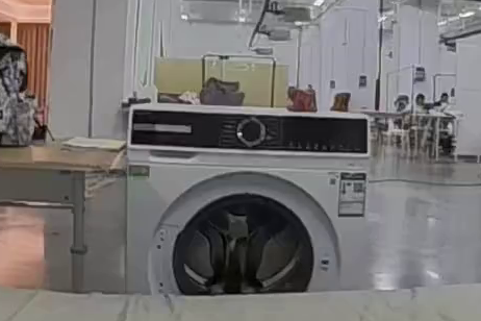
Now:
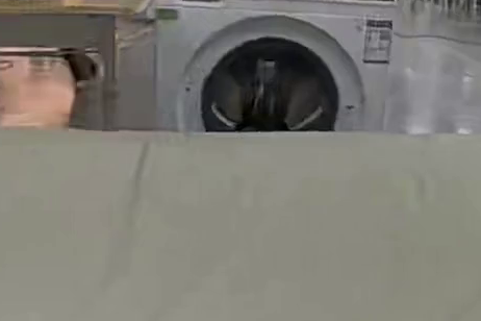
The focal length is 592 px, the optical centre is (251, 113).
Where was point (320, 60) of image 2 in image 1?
[293, 215]
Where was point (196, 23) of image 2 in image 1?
[167, 180]
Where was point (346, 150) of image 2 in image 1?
[333, 314]
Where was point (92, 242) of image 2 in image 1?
out of view
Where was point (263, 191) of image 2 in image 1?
out of view
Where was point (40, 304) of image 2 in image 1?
out of view
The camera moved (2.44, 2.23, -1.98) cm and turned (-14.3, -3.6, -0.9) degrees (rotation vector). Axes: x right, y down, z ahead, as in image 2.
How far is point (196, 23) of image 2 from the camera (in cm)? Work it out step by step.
Same point in image 1: (167, 180)
Lens distortion: small
Without the rotation = (167, 180) rotated by (14.3, 3.6, 0.9) degrees = (205, 30)
Parallax in x = 205 - 196 = 9 px, too small to triangulate
Depth ≈ 141.7 cm
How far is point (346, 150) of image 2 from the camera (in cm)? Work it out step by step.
Same point in image 1: (333, 314)
Lens distortion: too large to triangulate
Depth ≈ 86.9 cm
